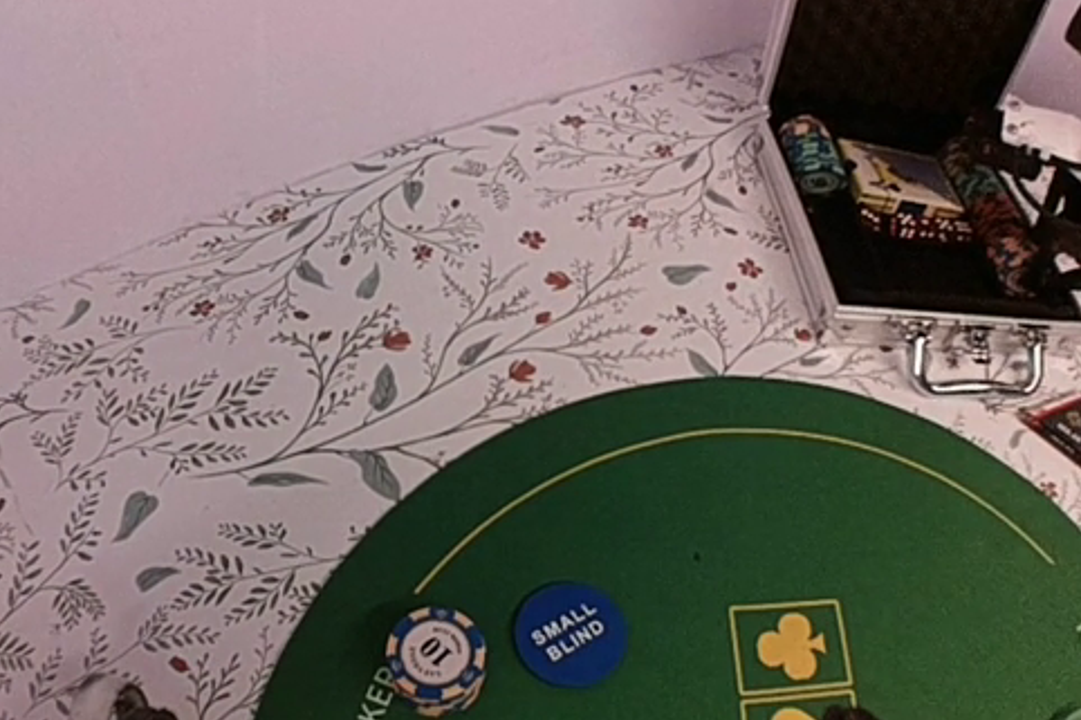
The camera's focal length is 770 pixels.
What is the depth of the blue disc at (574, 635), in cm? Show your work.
Actual size ≈ 4.9 cm
Edges: (514, 635), (626, 635)
Apparent size = 626 − 514 = 112 px
Depth = focal length × actual size ÷ apparent size = 770 × 4.9 ÷ 112 = 33.7 cm
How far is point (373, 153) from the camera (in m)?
0.544
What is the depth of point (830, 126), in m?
0.520
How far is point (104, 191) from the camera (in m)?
0.443
